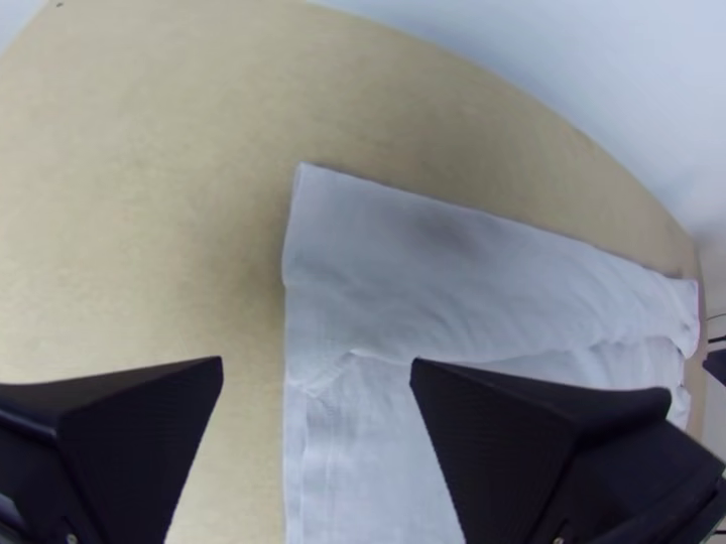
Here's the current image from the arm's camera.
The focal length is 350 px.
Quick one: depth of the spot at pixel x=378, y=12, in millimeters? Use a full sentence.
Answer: The depth of the spot at pixel x=378, y=12 is 256 millimeters.
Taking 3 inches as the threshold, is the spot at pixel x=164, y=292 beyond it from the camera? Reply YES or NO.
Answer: YES
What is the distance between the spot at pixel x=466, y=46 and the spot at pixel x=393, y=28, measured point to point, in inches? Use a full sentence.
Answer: Measured point to point, the spot at pixel x=466, y=46 and the spot at pixel x=393, y=28 are 3.2 inches apart.
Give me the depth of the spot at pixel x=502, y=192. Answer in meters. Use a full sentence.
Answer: From where the picture was taken, the spot at pixel x=502, y=192 is about 0.250 meters away.
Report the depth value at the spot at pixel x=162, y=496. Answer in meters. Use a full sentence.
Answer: The spot at pixel x=162, y=496 lies at roughly 0.062 meters from the camera.
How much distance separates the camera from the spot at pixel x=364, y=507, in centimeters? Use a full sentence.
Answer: Measured from the camera, the spot at pixel x=364, y=507 is 15.8 centimeters away.
